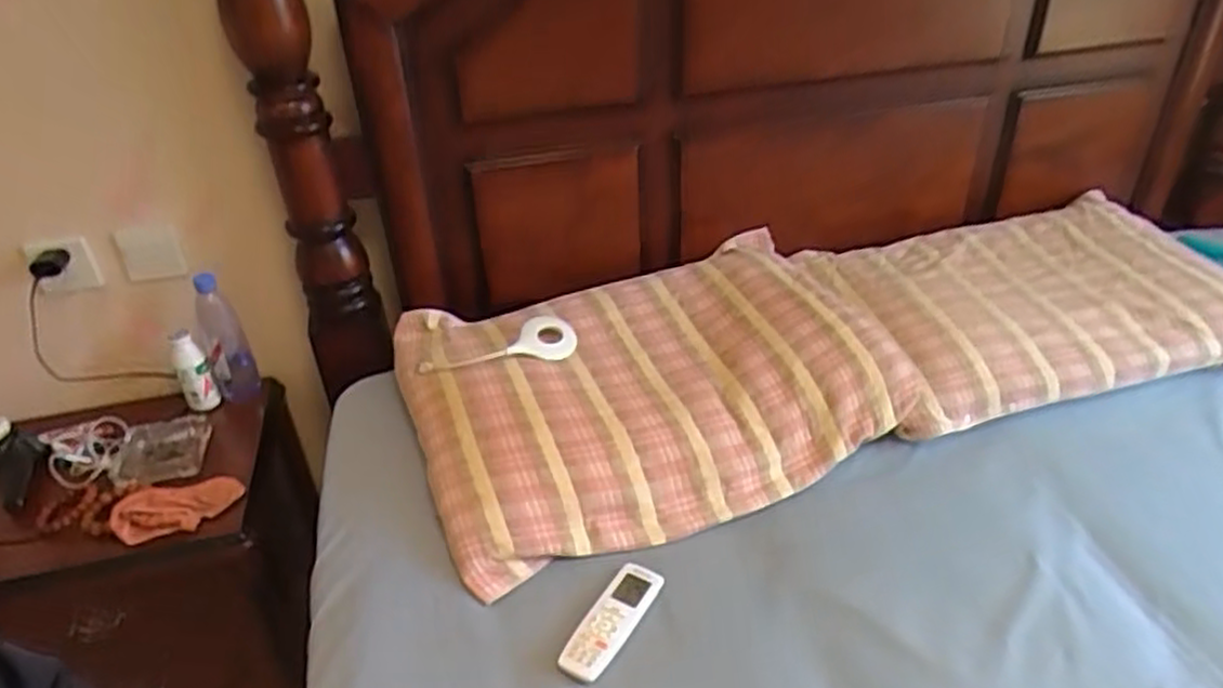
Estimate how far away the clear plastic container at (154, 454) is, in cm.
121.2
